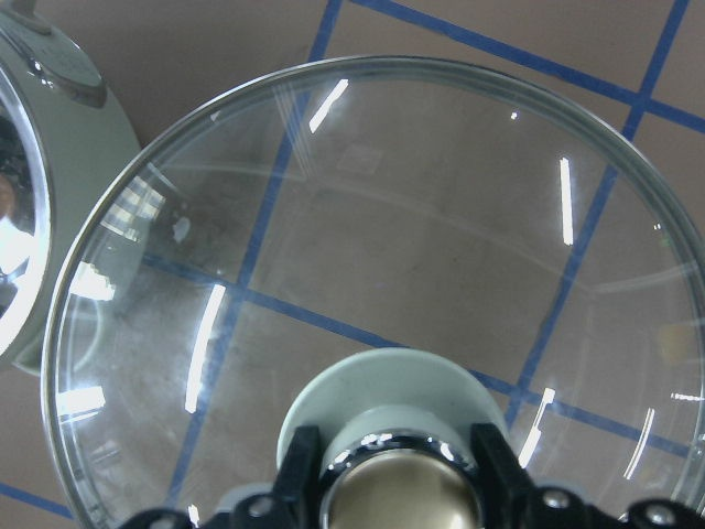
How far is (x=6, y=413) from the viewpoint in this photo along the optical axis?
1.400 feet

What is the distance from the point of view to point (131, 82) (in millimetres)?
388

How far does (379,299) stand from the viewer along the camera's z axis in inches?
14.76

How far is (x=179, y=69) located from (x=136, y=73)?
0.033 m

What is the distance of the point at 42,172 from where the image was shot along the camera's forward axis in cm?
25.5

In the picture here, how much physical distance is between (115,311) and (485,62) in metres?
0.307

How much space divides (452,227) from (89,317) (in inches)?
9.60

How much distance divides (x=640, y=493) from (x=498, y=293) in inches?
6.11

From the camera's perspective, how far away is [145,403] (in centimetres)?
22.2

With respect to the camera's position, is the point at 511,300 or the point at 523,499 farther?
the point at 511,300

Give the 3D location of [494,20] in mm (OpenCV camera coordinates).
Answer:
(99, -177, 374)

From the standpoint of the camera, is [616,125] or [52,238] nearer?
[52,238]

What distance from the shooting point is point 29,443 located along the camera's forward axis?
1.409 feet

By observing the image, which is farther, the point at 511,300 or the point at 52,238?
the point at 511,300

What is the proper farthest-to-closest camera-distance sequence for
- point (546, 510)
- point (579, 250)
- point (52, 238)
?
point (579, 250)
point (52, 238)
point (546, 510)

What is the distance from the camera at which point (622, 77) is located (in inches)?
14.78

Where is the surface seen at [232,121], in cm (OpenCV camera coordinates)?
(-5.0, -5.5, 20.2)

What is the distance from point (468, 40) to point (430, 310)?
20.2 cm

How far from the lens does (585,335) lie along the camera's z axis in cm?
37.9

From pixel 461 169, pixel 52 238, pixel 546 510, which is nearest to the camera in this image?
pixel 546 510

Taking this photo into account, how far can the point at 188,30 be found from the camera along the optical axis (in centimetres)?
38.2

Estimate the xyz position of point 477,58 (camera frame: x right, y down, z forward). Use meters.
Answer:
(0.088, -0.150, 0.377)

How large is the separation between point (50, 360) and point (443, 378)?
0.485ft
